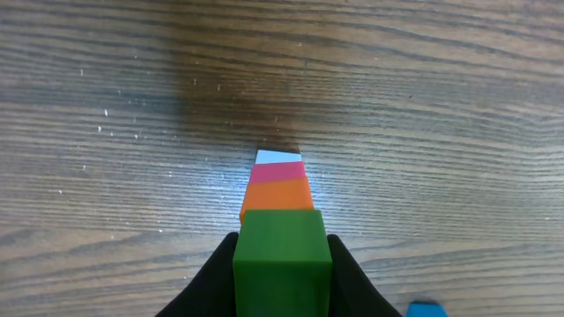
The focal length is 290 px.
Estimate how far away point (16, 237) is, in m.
0.188
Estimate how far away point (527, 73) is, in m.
0.162
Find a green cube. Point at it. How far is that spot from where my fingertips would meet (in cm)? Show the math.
Where the fingertips would meet: at (281, 250), depth ≈ 9.9 cm
Green cube: at (283, 263), depth ≈ 7.0 cm
Ahead = object depth − fingertip depth = 7.0 − 9.9 = -2.9 cm
Right of the fingertips ≈ 0.0 cm
Down from the fingertips ≈ -0.6 cm
Total distance = √(ahead² + right² + down²) = √((-2.9)² + 0.0² + (-0.6)²) = 3.0 cm
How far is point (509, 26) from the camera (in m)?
0.153
